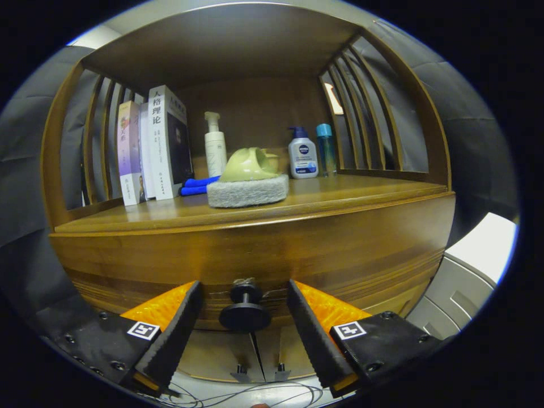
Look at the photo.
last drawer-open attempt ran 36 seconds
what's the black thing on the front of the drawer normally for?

pulling the drawer open

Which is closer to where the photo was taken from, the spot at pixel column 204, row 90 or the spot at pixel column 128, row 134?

the spot at pixel column 128, row 134

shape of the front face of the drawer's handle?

round, like a disc

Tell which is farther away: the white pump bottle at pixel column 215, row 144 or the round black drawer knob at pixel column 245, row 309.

the white pump bottle

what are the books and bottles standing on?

a brown wooden cabinet shelf

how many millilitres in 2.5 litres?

2.5 litres is 2500 millilitres.

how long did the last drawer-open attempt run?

It ran for 36 seconds.

